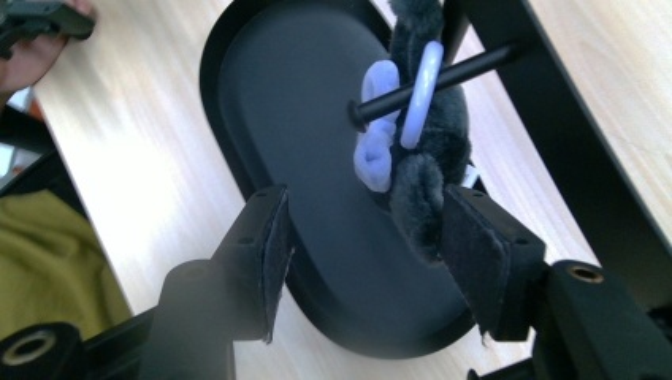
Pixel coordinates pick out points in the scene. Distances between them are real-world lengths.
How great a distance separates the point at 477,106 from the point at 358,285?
6.48 inches

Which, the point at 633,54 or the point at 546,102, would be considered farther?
the point at 633,54

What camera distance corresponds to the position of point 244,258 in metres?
0.070

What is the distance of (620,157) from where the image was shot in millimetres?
248

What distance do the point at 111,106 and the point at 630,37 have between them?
1.382 ft

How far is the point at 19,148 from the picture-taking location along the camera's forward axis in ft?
1.586

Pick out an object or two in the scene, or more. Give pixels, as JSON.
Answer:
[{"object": "toy", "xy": [431, 159]}]

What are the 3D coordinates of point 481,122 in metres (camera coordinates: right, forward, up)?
(0.111, 0.261, 0.051)

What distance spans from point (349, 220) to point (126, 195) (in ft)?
0.649

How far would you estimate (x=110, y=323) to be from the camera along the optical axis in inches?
13.42

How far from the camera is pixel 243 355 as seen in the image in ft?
0.909

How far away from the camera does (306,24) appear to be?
0.282 m

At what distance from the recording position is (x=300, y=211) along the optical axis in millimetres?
275

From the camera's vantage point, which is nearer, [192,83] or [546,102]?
[546,102]

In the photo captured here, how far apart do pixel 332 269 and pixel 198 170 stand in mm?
140

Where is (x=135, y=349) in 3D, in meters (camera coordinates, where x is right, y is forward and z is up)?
(-0.038, 0.064, -0.030)

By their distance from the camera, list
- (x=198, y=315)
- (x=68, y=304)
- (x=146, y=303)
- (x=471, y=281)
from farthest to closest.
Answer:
(x=68, y=304) → (x=146, y=303) → (x=471, y=281) → (x=198, y=315)

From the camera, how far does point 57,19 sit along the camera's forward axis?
21.1cm
